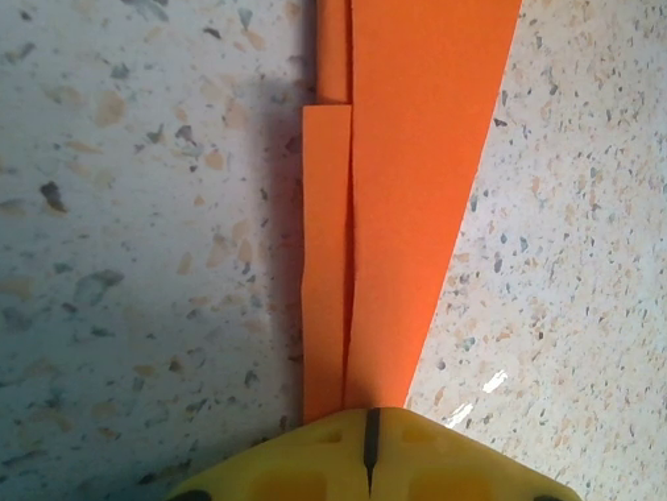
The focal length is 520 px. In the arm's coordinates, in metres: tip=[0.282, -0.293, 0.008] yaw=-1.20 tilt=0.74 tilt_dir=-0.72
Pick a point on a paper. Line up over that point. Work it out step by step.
Paper: at (406, 131)
Going straight down, the gripper lands at: (361, 430)
Error right in the image ~ 0.007 m
Error up in the image ~ 0.054 m
Image right, in the arm's axes = (cos(yaw), sin(yaw)) = (cos(-1.20), sin(-1.20)) = (0.362, -0.932)
Image up, in the arm's axes = (-sin(yaw), cos(yaw)) = (0.932, 0.362)
Move = error right * image right + error up * image up = 0.007 * (0.362, -0.932) + 0.054 * (0.932, 0.362) = (0.053, 0.013) m
Goal = tip + move = (0.282, -0.293) + (0.053, 0.013) = (0.335, -0.280) m
Distance to move = sqrt(0.053**2 + 0.013**2) = 0.055 m
Already lined up (within 0.02 m)? 0.055 >= 0.02, so no
